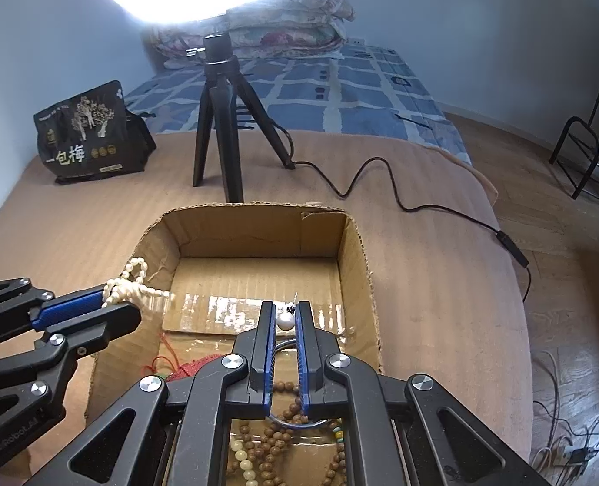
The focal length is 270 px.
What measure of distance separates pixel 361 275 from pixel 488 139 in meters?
1.469

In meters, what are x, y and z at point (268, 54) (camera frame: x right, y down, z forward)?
(-0.103, -0.679, 0.784)

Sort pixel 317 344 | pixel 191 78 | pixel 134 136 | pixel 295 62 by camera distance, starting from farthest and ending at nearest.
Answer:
pixel 295 62 > pixel 191 78 > pixel 134 136 > pixel 317 344

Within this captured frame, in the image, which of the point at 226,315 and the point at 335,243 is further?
the point at 335,243

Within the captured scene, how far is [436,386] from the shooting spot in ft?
0.214

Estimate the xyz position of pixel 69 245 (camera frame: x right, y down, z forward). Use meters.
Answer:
(-0.314, 0.005, 0.265)

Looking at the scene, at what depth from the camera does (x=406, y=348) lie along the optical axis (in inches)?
7.77

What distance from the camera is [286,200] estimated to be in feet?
1.010

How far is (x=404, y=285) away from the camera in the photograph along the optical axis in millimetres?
235

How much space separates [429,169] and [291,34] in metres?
0.748

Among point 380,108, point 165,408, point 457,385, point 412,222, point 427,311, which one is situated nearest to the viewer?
point 165,408

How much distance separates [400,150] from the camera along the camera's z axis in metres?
0.367

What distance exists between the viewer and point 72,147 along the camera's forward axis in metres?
0.304

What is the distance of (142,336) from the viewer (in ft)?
0.580

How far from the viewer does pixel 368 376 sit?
73mm

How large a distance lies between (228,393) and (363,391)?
0.039 metres

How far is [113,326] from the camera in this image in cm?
10.3

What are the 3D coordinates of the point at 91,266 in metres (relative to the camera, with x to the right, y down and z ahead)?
(-0.246, 0.029, 0.246)

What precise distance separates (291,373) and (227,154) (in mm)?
196

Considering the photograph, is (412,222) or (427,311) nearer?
(427,311)

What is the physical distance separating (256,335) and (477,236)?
0.972 feet

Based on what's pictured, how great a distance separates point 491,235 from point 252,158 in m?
0.341

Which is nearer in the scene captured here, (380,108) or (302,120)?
(302,120)
